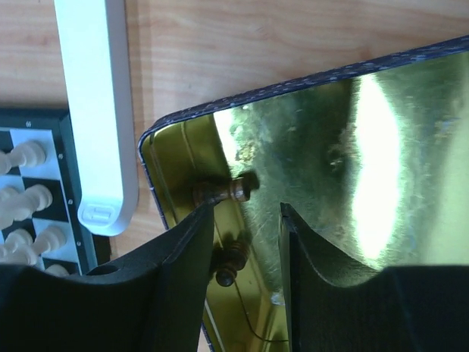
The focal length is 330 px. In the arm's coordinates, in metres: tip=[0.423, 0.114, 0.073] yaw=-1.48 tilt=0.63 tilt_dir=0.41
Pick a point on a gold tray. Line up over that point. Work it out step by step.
Gold tray: at (414, 145)
Going straight down, the gripper lands at: (267, 179)
Gap right in the picture ~ 0.079 m
Gap up in the picture ~ 0.025 m
Picture right, in the arm's axes = (cos(yaw), sin(yaw)) = (cos(-1.48), sin(-1.48)) = (0.091, -0.996)
Picture up, in the arm's axes = (-sin(yaw), cos(yaw)) = (0.996, 0.091)
Move = gap right * picture right + gap up * picture up = 0.079 * (0.091, -0.996) + 0.025 * (0.996, 0.091) = (0.032, -0.076) m
Target = tip + move = (0.423, 0.114) + (0.032, -0.076) = (0.455, 0.038) m
Distance to move = sqrt(0.032**2 + (-0.076)**2) = 0.082 m
Lined up already (within 0.02 m)? 0.082 >= 0.02, so no
